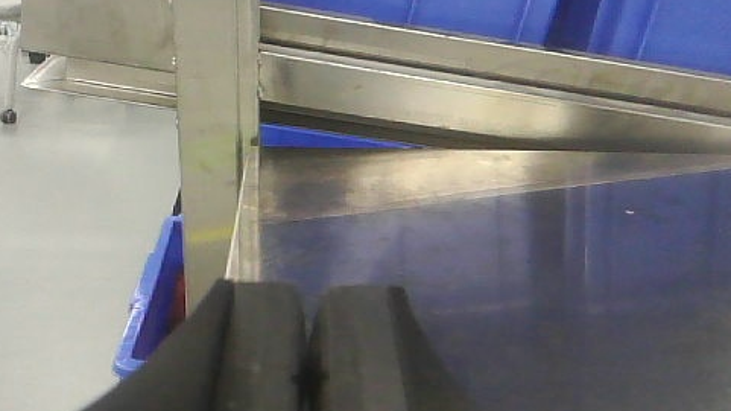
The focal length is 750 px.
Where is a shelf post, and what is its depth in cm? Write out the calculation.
Location: (212, 54)
Edges: (176, 70), (257, 67)
Apparent size = √((257 − 176)² + (70 − 67)²) = 81 px
Real size ≈ 6.4 cm
Depth = focal length × real size / apparent size = 750 × 6.4 / 81 = 59.3 cm
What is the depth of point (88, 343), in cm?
150.6
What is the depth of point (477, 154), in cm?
59.9
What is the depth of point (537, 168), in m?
0.575
